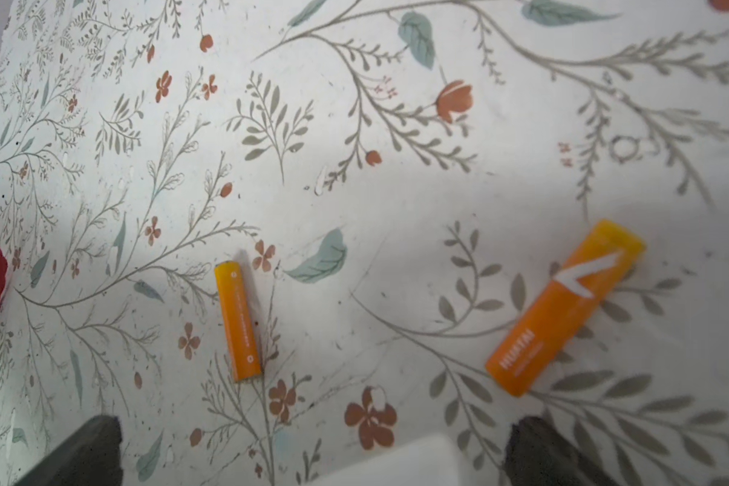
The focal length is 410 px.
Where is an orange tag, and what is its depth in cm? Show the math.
Pixel: (598, 265)
Endpoints: (500, 384), (626, 230)
Span in pixels = sqrt((626 - 500)**2 + (384 - 230)**2) = 199 px
True span ~ 4.2 cm
Distance from the camera = focal length * true span / span in pixels = 410 * 4.2 / 199 = 8.7 cm
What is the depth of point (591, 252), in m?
0.090
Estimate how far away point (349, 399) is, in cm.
12.8
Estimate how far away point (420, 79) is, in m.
0.133
